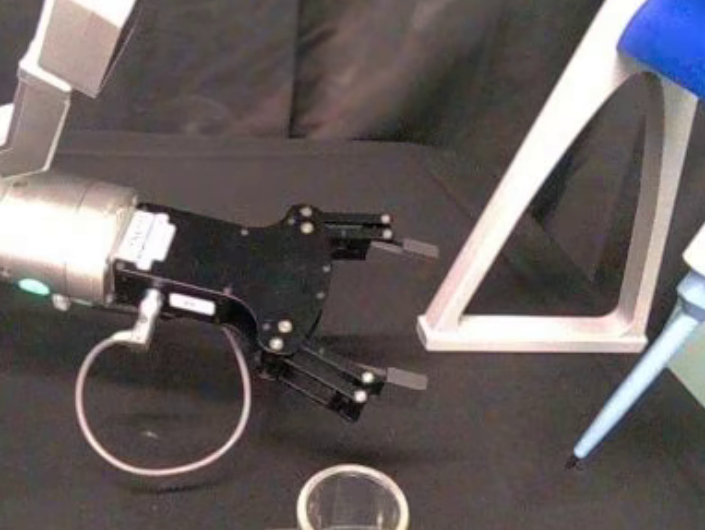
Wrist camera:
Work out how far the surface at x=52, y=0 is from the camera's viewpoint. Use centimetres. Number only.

21.6

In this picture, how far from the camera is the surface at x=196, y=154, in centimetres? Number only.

70.7

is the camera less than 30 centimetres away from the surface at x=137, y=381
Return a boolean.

false

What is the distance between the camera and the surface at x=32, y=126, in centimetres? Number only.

26.3

